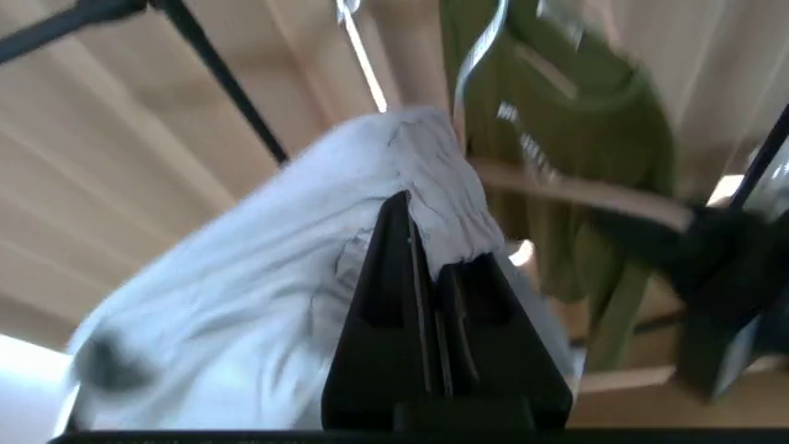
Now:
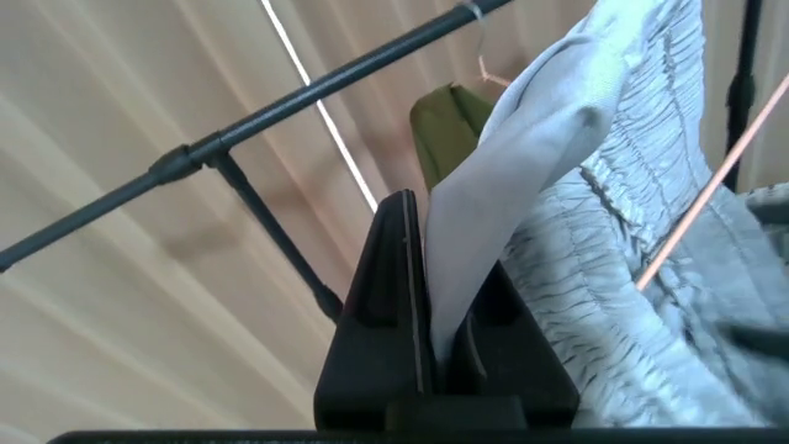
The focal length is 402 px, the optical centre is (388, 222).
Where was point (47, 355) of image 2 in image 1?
[30, 188]
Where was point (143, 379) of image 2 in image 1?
[130, 223]
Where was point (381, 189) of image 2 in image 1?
[383, 63]
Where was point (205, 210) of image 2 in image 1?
[181, 58]
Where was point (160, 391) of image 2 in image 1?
[148, 237]
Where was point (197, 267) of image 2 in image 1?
[176, 121]
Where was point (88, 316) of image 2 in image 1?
[65, 156]
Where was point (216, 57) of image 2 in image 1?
out of view
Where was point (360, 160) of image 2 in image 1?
[363, 28]
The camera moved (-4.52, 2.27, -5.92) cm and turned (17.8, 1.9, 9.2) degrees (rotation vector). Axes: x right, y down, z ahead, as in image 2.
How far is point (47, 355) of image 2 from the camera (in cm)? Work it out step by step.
Match in image 1: (30, 188)
Lens distortion: small
With the camera's turn undone = (30, 188) rotated by (-17.8, -1.9, -9.2) degrees = (-3, 380)
Parallax in x = -3 - 47 = -50 px
Pixels from centre = -3 - 388 = -391 px
Depth = (focal length × move right - pixels from centre × move ahead) / parallax = (402 × (-4.52) - (-391) × (-5.92)) / (-50) = (-1817.04 - 2314.72) / (-50) = -4131.76 / (-50) = 82.6 cm
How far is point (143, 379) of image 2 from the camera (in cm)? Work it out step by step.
Match in image 1: (130, 223)
Lens distortion: small
With the camera's turn undone = (130, 223) rotated by (-17.8, -1.9, -9.2) degrees = (106, 401)
Parallax in x = 106 - 143 = -37 px
Pixels from centre = 106 - 388 = -282 px
Depth = (focal length × move right - pixels from centre × move ahead) / parallax = (402 × (-4.52) - (-282) × (-5.92)) / (-37) = (-1817.04 - 1669.44) / (-37) = -3486.48 / (-37) = 94.2 cm
